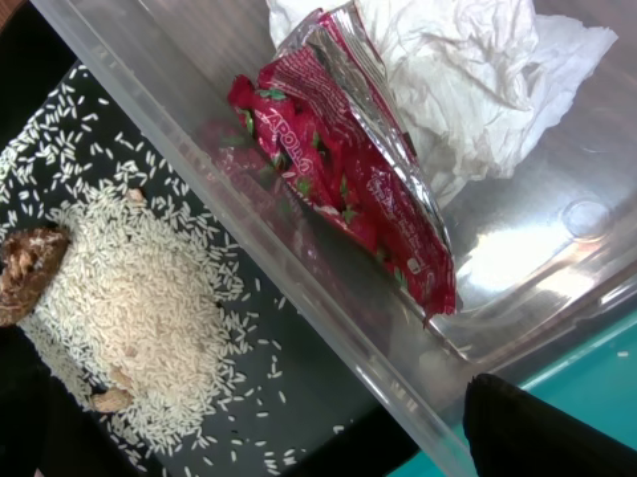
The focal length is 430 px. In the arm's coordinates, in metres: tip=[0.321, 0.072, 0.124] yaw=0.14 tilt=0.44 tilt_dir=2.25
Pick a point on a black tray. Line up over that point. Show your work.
Black tray: at (28, 60)
Spot straight below the gripper: (319, 287)
Gap right in the picture ≈ -0.151 m
Gap up in the picture ≈ 0.116 m
Picture right, in the arm's axes = (cos(yaw), sin(yaw)) = (cos(0.14), sin(0.14)) = (0.990, 0.140)
Picture up, in the arm's axes = (-sin(yaw), cos(yaw)) = (-0.140, 0.990)
Move = gap right × picture right + gap up × picture up = -0.151 × (0.990, 0.140) + 0.116 × (-0.140, 0.990) = (-0.166, 0.094) m
New position = tip + move = (0.321, 0.072) + (-0.166, 0.094) = (0.155, 0.166) m
Length of the move = √((-0.166)² + 0.094²) = 0.191 m
Lined up to begin with (within 0.02 m)? 0.191 ≥ 0.02, so no
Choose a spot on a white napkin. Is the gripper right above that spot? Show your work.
White napkin: at (489, 61)
Spot straight below the gripper: (319, 287)
Gap right in the picture ≈ 0.065 m
Gap up in the picture ≈ 0.096 m
Picture right, in the arm's axes = (cos(yaw), sin(yaw)) = (cos(0.14), sin(0.14)) = (0.990, 0.140)
Picture up, in the arm's axes = (-sin(yaw), cos(yaw)) = (-0.140, 0.990)
Move = gap right × picture right + gap up × picture up = 0.065 × (0.990, 0.140) + 0.096 × (-0.140, 0.990) = (0.051, 0.104) m
New position = tip + move = (0.321, 0.072) + (0.051, 0.104) = (0.372, 0.176) m
Length of the move = √(0.051² + 0.104²) = 0.116 m
Lined up (within 0.02 m)? 0.116 ≥ 0.02, so no
